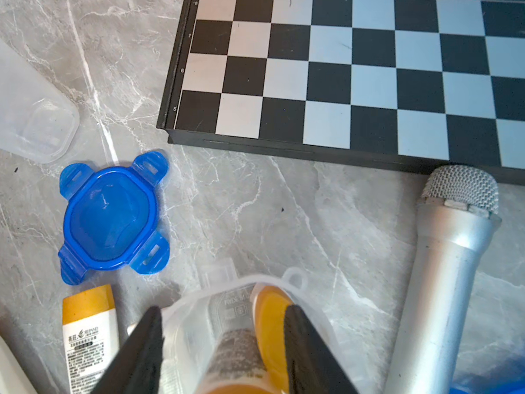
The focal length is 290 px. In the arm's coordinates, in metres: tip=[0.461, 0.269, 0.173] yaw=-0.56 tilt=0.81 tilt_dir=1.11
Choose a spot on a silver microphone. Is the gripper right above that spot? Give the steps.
Silver microphone: pixel (446, 261)
Going straight down, the gripper lands at: (244, 287)
Offset right in the picture ≈ 0.141 m
Offset up in the picture ≈ 0.019 m
Picture right, in the arm's axes = (cos(yaw), sin(yaw)) = (cos(-0.56), sin(-0.56)) = (0.847, -0.531)
Picture up, in the arm's axes = (-sin(yaw), cos(yaw)) = (0.531, 0.847)
Move = offset right × picture right + offset up × picture up = 0.141 × (0.847, -0.531) + 0.019 × (0.531, 0.847) = (0.130, -0.059) m
Target = tip + move = (0.461, 0.269) + (0.130, -0.059) = (0.591, 0.210) m
Distance to move = √(0.130² + (-0.059)²) = 0.143 m
Lined up (within 0.02 m)? 0.143 ≥ 0.02, so no
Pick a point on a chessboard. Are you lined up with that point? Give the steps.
Chessboard: pixel (366, 72)
Going straight down, the gripper lands at: (244, 287)
Offset right in the picture ≈ 0.107 m
Offset up in the picture ≈ 0.158 m
Picture right, in the arm's axes = (cos(yaw), sin(yaw)) = (cos(-0.56), sin(-0.56)) = (0.847, -0.531)
Picture up, in the arm's axes = (-sin(yaw), cos(yaw)) = (0.531, 0.847)
Move = offset right × picture right + offset up × picture up = 0.107 × (0.847, -0.531) + 0.158 × (0.531, 0.847) = (0.175, 0.077) m
Target = tip + move = (0.461, 0.269) + (0.175, 0.077) = (0.636, 0.346) m
Distance to move = √(0.175² + 0.077²) = 0.191 m
Lined up (within 0.02 m)? 0.191 ≥ 0.02, so no
